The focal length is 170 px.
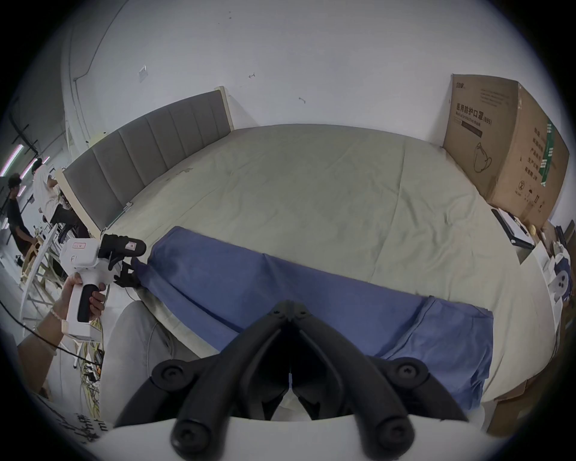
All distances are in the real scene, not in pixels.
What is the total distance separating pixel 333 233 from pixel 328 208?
0.073m

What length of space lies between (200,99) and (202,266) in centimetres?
111.8

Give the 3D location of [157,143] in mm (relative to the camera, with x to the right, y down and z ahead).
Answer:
(-686, -461, 652)

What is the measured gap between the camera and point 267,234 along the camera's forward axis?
324mm

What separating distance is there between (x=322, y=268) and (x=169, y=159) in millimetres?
978

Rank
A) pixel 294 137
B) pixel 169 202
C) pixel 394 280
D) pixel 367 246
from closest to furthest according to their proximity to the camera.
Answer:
1. pixel 394 280
2. pixel 367 246
3. pixel 169 202
4. pixel 294 137

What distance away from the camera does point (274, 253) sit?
292 millimetres

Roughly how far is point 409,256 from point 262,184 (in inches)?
15.44

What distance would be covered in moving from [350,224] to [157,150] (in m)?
0.972

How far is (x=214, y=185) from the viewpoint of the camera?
0.498m

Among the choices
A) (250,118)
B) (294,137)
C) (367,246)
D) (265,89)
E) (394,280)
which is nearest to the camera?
(394,280)

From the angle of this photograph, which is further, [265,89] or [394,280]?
[265,89]

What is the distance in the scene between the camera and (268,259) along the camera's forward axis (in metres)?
0.273

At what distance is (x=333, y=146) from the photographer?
2.036 ft

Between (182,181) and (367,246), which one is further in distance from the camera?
(182,181)

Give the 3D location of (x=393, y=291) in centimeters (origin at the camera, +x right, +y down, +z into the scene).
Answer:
(15.5, 8.9, 21.0)

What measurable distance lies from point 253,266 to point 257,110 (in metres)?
1.196

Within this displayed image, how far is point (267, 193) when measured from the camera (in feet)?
1.392

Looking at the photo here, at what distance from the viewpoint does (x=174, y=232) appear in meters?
0.347

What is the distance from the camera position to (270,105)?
0.959m

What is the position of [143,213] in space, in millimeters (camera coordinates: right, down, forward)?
(-515, -63, 466)

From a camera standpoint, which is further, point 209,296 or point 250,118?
point 250,118

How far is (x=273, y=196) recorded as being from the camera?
0.411m
